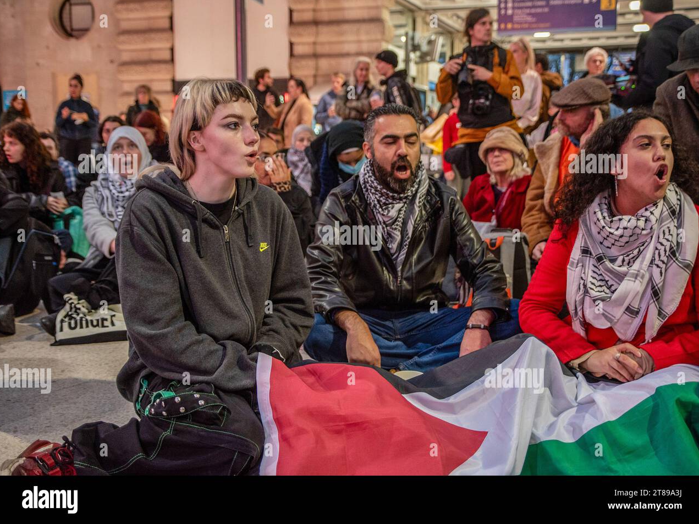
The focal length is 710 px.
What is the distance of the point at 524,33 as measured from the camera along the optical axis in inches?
522

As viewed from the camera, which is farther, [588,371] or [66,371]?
[66,371]

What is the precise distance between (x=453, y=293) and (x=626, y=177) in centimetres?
282

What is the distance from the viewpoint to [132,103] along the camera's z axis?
1253 cm

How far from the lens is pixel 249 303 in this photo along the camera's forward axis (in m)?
2.55

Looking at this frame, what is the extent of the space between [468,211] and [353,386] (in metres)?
2.94

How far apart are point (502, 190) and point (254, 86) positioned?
19.6ft

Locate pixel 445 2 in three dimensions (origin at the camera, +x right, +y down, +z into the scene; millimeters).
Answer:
(2623, -7074, 19329)

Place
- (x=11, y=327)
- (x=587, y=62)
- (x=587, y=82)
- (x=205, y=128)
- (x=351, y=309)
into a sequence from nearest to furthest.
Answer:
1. (x=205, y=128)
2. (x=351, y=309)
3. (x=587, y=82)
4. (x=11, y=327)
5. (x=587, y=62)

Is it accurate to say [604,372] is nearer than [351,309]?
Yes

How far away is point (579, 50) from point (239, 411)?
86.6 ft

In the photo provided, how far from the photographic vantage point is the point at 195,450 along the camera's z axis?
225 cm

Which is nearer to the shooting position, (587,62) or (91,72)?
(587,62)

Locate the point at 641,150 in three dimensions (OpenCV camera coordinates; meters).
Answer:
(1.11, -0.42, 2.70)

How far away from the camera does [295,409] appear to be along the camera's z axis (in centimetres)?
230

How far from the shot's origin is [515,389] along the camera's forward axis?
2375mm

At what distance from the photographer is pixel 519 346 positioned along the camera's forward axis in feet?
8.43

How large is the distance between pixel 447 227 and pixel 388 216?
30 cm

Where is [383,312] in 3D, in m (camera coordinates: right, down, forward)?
(0.17, 0.25, 3.53)

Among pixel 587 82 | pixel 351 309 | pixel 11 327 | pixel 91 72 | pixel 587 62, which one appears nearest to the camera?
pixel 351 309

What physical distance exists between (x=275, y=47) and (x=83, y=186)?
5.78 m

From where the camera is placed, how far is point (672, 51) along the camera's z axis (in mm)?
4991
